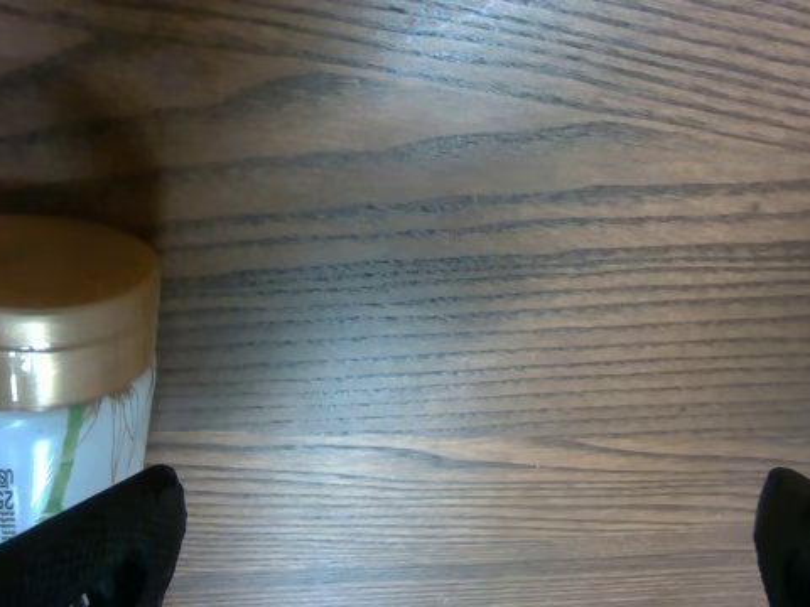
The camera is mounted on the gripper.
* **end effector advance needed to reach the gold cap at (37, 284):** 3 cm
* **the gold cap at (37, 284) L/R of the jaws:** left
